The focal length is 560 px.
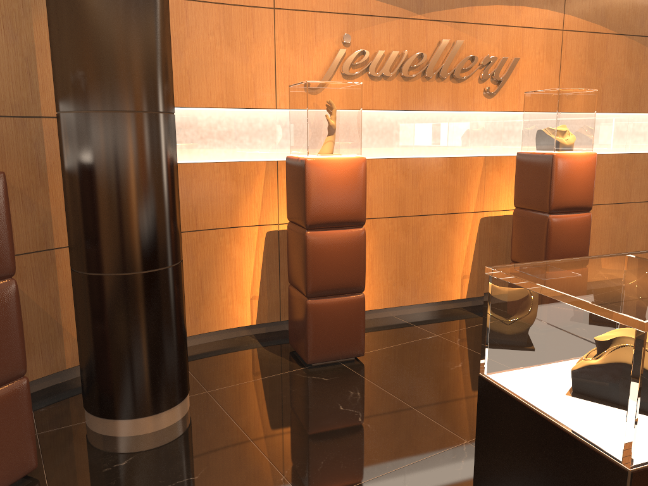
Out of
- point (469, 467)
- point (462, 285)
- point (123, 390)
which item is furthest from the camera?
point (462, 285)

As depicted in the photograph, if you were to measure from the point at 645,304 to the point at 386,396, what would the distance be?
2368 millimetres

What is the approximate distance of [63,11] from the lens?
2.73 m

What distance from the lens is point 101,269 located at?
2.95 metres

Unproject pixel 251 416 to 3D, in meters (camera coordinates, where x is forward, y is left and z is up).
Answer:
(3.35, 0.43, -1.04)

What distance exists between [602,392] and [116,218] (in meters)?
2.37

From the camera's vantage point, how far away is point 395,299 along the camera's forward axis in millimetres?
5109

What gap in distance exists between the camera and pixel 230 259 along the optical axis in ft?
14.7

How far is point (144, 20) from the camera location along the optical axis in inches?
111

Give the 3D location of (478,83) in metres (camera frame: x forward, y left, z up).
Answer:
(5.02, -1.38, 1.43)

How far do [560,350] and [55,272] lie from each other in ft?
10.5

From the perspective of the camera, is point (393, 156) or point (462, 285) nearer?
point (393, 156)

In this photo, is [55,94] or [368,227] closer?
[55,94]

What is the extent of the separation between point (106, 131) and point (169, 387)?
1453 millimetres

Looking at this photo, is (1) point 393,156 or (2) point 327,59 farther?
(1) point 393,156

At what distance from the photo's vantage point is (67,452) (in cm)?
298

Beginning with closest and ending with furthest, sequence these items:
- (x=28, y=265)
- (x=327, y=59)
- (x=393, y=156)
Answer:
(x=28, y=265), (x=327, y=59), (x=393, y=156)

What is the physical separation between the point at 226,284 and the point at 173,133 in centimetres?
168

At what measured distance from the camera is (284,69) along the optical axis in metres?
4.39

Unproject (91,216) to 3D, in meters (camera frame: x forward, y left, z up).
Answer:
(2.90, 1.20, 0.14)

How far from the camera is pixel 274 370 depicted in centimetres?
400

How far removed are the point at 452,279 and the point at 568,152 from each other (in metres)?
1.52

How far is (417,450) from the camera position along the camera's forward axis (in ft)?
9.77
